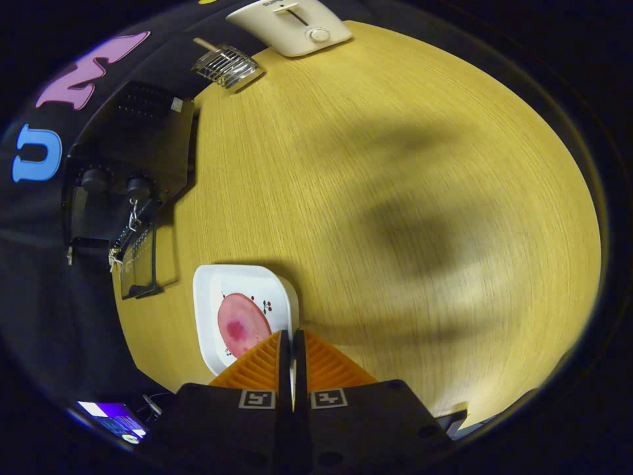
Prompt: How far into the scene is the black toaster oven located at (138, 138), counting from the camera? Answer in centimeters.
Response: 19.3 cm

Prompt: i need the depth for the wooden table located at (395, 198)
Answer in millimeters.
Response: 152 mm

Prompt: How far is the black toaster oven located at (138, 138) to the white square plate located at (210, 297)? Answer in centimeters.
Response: 28.8 cm

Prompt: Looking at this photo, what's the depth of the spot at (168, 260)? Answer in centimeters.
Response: 27.9 cm

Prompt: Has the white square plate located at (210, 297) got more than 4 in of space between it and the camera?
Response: yes

